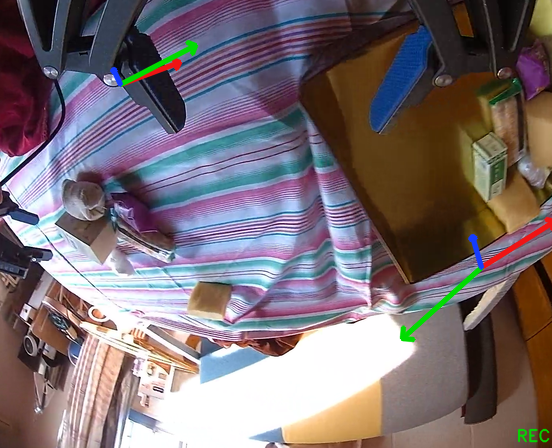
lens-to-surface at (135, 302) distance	53.2 cm
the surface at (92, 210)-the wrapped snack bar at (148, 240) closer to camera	the surface at (92, 210)
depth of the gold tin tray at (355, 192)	17.8 cm
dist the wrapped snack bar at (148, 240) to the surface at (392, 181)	31.0 cm
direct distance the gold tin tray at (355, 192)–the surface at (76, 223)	36.4 cm
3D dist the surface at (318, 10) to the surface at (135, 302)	67.0 cm
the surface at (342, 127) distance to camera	19.7 cm
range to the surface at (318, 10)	12.4 cm
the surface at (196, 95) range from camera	17.6 cm
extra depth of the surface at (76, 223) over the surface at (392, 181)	3.7 cm
